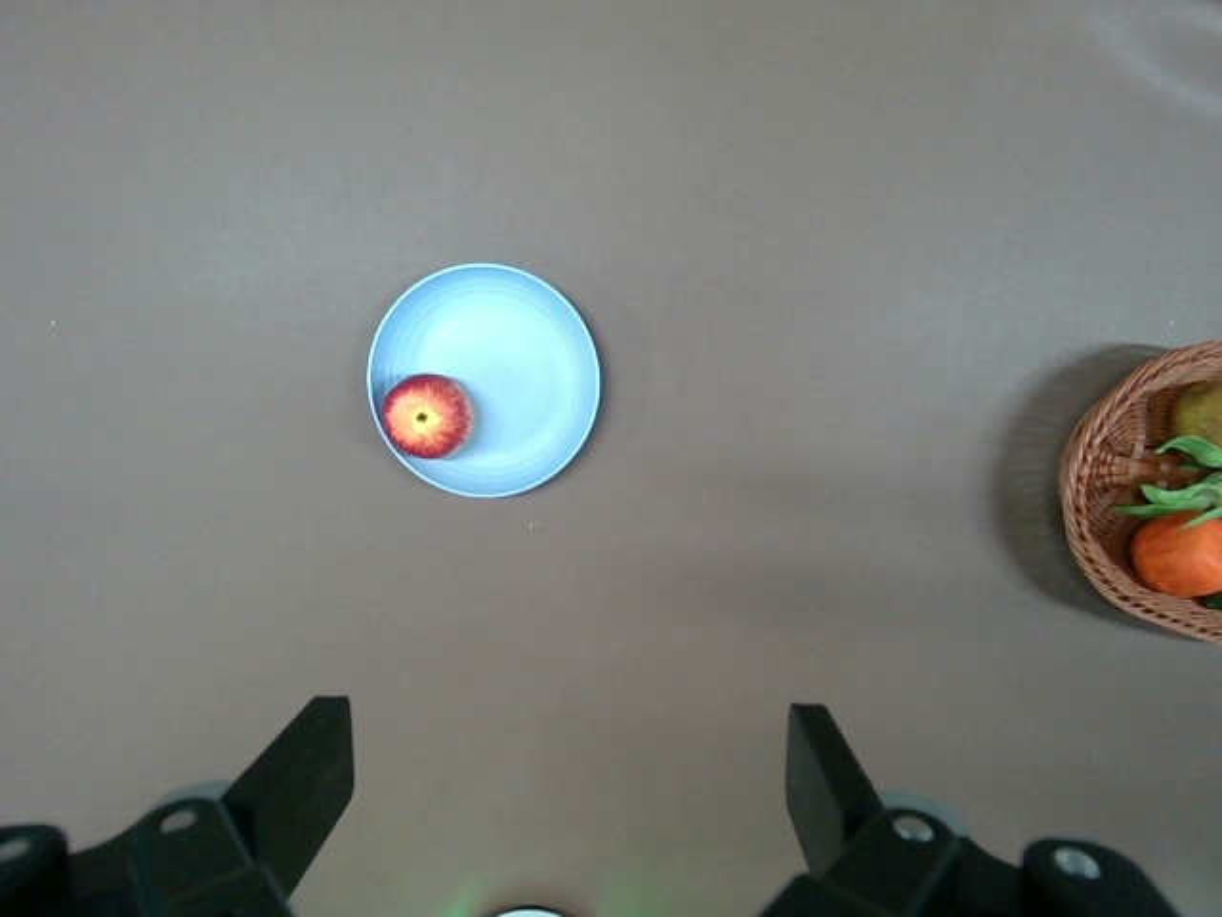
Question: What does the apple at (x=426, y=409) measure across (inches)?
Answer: 2.8 inches

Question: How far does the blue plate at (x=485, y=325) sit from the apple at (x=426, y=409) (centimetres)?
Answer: 9.7 centimetres

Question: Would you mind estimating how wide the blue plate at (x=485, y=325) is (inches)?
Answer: 7.8 inches

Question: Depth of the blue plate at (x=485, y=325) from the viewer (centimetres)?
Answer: 64.0 centimetres

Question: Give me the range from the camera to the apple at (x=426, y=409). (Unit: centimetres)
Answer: 59.4 centimetres

